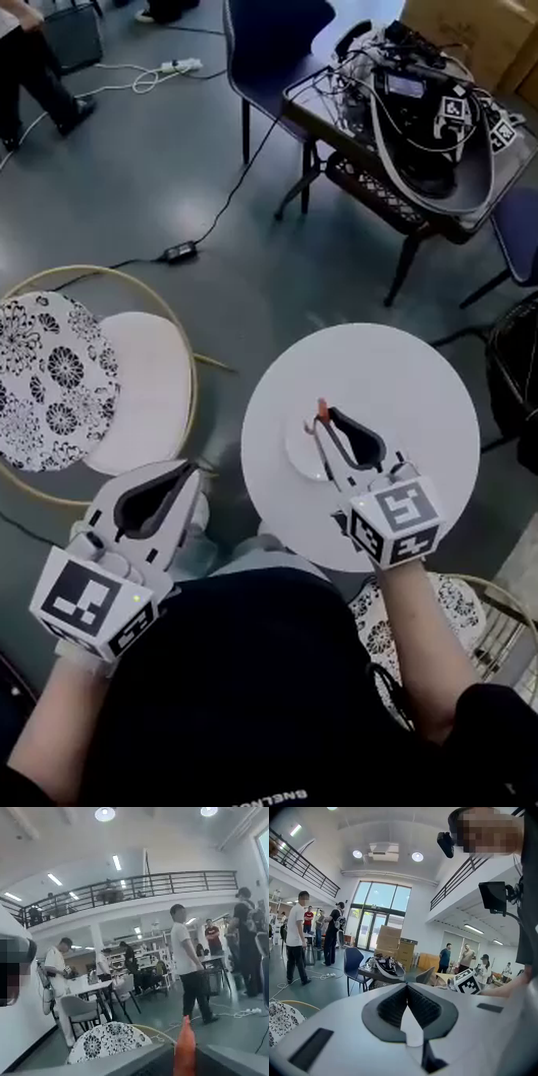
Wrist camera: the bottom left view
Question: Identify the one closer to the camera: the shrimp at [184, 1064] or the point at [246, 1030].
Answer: shrimp at [184, 1064]

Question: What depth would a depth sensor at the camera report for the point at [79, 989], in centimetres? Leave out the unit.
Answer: 228

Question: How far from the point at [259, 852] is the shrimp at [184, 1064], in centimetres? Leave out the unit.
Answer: 595

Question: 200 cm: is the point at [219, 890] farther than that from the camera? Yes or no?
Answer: yes

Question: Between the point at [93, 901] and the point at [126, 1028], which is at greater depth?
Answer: point at [93, 901]

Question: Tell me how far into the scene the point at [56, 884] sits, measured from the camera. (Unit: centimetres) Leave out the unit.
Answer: 521

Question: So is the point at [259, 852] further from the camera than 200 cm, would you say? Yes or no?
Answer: yes

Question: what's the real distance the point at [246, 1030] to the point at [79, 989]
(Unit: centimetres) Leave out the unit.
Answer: 231

